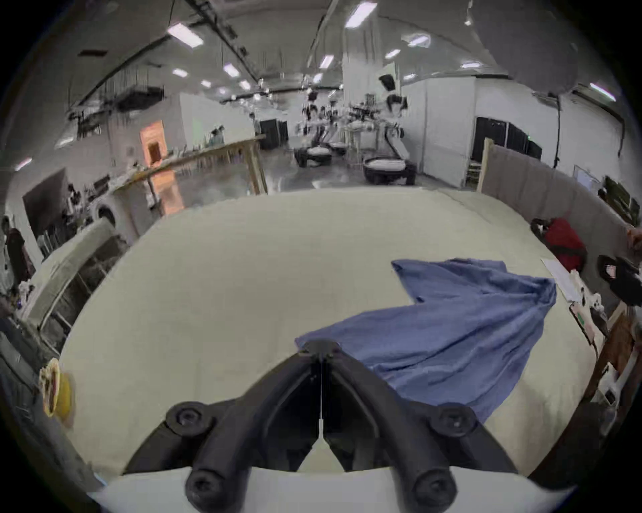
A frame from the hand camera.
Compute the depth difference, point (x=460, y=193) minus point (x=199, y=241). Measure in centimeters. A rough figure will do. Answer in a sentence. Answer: The front-to-back separation from point (x=199, y=241) back to point (x=460, y=193) is 33 cm.
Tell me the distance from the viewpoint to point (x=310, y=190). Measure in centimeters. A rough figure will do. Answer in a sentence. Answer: Measured from the camera, point (x=310, y=190) is 84 cm away.
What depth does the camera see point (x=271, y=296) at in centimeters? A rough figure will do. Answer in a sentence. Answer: Point (x=271, y=296) sits 35 cm from the camera.
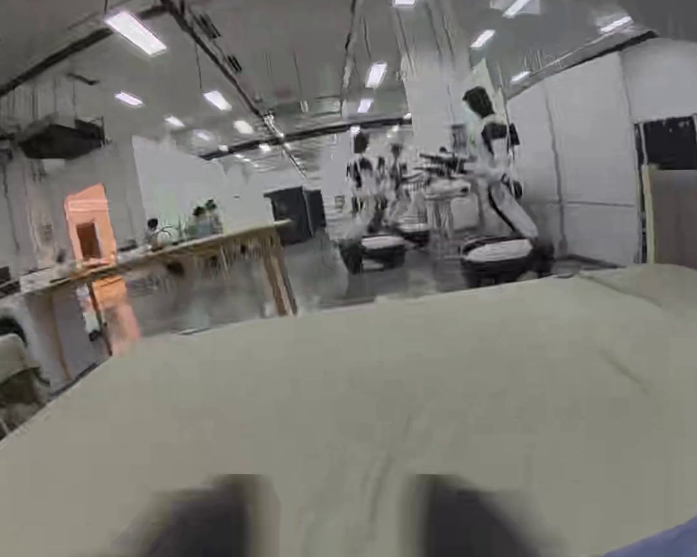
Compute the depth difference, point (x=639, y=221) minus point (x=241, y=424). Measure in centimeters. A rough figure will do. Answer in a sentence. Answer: The front-to-back separation from point (x=241, y=424) back to point (x=639, y=221) is 167 cm.
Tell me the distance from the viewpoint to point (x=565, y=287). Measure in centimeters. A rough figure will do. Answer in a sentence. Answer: Measured from the camera, point (x=565, y=287) is 100 cm away.
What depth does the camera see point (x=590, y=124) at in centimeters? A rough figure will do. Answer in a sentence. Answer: Point (x=590, y=124) sits 250 cm from the camera.
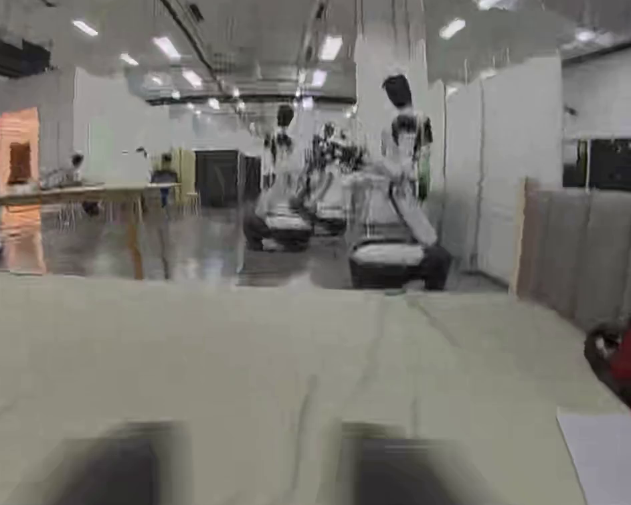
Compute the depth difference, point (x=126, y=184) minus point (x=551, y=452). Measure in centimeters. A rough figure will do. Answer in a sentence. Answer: The front-to-back separation from point (x=551, y=452) back to point (x=126, y=184) is 147 cm.
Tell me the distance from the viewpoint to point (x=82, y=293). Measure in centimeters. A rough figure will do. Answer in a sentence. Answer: Measured from the camera, point (x=82, y=293) is 96 cm away.
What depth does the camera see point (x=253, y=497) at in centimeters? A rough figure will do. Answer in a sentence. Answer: Point (x=253, y=497) sits 34 cm from the camera.
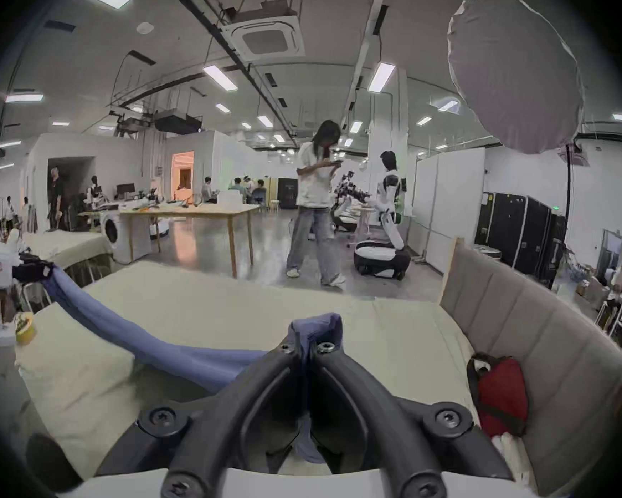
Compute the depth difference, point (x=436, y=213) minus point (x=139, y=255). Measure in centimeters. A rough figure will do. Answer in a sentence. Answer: The front-to-back separation from point (x=139, y=255) back to point (x=436, y=213) is 49 cm.
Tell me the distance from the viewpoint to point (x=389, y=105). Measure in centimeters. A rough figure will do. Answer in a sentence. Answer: Measured from the camera, point (x=389, y=105) is 463 cm away.
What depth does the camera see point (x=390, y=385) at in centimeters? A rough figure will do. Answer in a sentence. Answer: Point (x=390, y=385) sits 48 cm from the camera.
